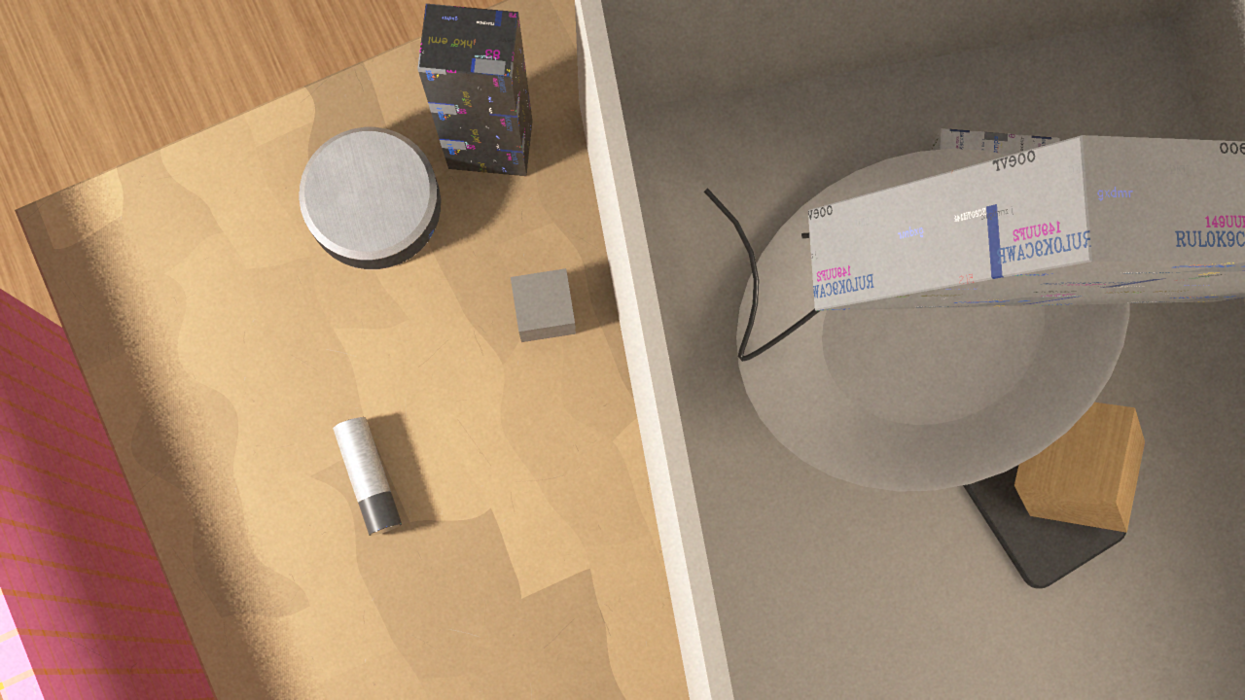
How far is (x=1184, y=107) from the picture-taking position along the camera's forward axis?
1090 millimetres

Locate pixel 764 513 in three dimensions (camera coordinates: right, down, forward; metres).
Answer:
(0.087, 0.101, 1.038)

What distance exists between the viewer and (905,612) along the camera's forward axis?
1.028m

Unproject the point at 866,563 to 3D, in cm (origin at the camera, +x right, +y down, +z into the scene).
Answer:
(14.9, 13.0, 103.3)

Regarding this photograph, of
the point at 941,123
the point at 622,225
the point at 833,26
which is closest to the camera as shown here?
the point at 622,225

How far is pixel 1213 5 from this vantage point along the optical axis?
1034 mm

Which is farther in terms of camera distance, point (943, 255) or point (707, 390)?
point (707, 390)

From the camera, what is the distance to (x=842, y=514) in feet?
3.408

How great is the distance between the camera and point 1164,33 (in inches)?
43.27

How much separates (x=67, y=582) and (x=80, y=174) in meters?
0.830

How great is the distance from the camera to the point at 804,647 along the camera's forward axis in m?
1.024

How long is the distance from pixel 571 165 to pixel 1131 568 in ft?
1.406

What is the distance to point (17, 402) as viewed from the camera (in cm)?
112.8

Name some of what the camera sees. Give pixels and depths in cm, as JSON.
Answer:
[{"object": "can", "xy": [370, 197], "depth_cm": 104.0}, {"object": "cube", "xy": [543, 305], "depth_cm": 102.9}]

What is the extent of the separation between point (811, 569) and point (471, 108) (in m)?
0.345

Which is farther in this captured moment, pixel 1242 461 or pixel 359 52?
pixel 359 52

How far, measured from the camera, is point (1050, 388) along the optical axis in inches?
37.60

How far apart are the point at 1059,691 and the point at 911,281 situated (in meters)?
0.357
